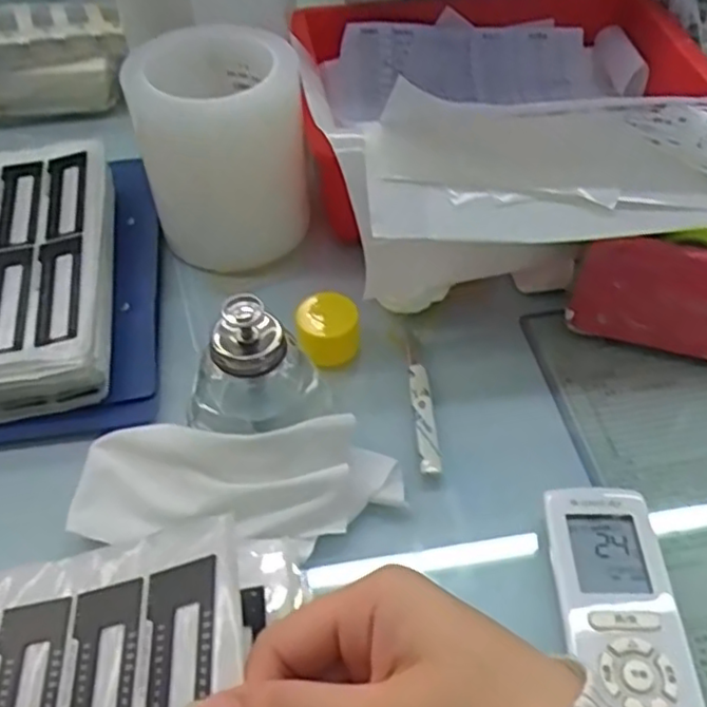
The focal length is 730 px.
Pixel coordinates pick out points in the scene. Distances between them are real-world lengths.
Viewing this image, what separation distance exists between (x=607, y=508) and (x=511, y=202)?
6.78 inches

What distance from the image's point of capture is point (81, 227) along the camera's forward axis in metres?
0.475

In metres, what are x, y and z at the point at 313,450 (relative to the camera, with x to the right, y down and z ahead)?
(-0.020, 0.050, 0.375)

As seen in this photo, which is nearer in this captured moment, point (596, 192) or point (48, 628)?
point (48, 628)

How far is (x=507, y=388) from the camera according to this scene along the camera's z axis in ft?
1.468

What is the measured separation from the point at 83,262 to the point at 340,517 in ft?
0.730

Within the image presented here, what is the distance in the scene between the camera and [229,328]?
36.9 cm

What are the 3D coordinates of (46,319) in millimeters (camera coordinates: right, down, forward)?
(-177, -20, 423)

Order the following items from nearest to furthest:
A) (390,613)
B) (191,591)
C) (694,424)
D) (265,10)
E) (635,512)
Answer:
(390,613) → (191,591) → (635,512) → (694,424) → (265,10)

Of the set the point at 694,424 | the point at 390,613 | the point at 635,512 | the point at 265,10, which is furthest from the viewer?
the point at 265,10

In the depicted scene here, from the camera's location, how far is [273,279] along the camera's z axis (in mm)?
513

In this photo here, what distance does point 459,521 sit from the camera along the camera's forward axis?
0.393 meters

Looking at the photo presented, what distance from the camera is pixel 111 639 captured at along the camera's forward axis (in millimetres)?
254

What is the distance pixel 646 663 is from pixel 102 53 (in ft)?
1.982

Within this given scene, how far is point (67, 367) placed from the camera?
414 mm

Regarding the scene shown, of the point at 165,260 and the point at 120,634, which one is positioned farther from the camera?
the point at 165,260

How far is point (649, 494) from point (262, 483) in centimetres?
21.2

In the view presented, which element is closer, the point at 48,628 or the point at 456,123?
the point at 48,628

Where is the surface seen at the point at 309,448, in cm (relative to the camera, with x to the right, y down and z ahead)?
(-2.2, 4.9, 37.4)

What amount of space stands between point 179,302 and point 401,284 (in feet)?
0.520

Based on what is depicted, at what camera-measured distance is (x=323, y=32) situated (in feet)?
1.833

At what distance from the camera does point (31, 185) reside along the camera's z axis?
1.624ft

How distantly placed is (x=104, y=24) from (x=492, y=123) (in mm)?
361
